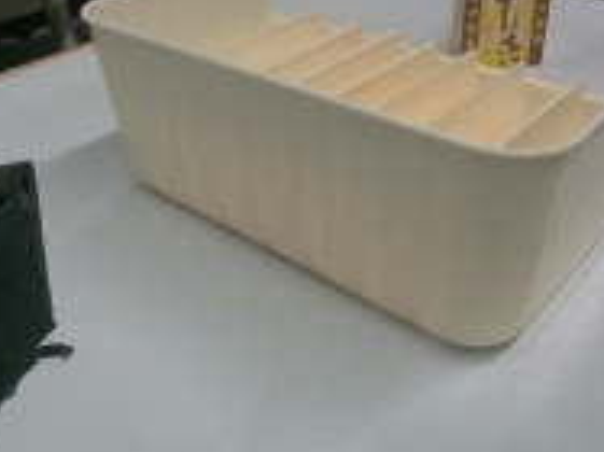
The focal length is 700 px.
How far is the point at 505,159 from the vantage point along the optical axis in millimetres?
199

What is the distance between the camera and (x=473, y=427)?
236 millimetres

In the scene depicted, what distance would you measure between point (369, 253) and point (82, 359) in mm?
114

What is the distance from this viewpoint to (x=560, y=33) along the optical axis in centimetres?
52.1

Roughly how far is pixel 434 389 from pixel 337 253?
0.062 meters

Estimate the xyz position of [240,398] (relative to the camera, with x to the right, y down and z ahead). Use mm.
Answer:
(-21, 60, 251)

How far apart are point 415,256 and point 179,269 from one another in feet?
0.372

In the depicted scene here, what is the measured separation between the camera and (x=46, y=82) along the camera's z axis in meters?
0.480

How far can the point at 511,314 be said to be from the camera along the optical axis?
0.247 m

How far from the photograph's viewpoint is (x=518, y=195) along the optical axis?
20.7 cm

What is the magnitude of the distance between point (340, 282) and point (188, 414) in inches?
3.09

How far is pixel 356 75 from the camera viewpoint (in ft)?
1.121

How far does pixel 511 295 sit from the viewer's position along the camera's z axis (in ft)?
0.785

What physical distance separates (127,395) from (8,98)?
0.282 m

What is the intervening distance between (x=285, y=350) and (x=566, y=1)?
0.463 meters

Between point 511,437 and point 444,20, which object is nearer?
point 511,437

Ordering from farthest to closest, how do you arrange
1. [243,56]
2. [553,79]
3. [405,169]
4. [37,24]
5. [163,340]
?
1. [37,24]
2. [553,79]
3. [243,56]
4. [163,340]
5. [405,169]

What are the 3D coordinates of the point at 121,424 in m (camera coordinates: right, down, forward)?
(-0.061, 0.066, 0.244)

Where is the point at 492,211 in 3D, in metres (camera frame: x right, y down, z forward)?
(0.058, -0.005, 0.213)

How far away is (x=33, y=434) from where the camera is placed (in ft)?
0.796

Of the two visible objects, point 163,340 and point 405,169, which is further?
point 163,340

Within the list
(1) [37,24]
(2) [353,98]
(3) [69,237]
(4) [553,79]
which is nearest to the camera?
(2) [353,98]

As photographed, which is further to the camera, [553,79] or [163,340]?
[553,79]
